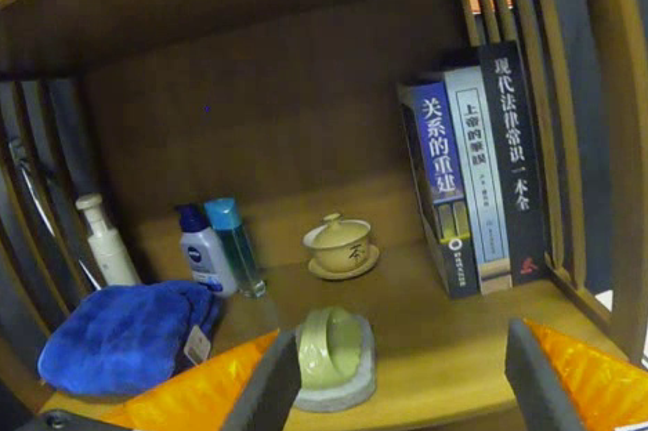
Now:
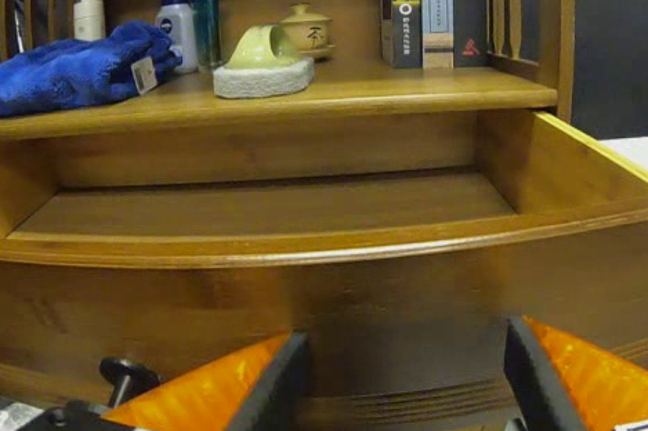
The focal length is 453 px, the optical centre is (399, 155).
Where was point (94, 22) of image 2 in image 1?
[117, 258]
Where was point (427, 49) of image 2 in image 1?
[483, 278]
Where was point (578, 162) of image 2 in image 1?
out of view
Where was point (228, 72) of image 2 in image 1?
[301, 398]
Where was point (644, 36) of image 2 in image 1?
out of view
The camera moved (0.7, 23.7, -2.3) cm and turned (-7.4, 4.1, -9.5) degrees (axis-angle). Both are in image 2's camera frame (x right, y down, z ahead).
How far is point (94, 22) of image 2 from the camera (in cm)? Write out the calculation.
Same point in image 1: (117, 258)
Lens distortion: too large to triangulate
Estimated depth ~ 50.8 cm
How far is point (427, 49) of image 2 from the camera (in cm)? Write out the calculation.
Same point in image 1: (483, 278)
Lens distortion: too large to triangulate
Estimated depth ~ 50.0 cm
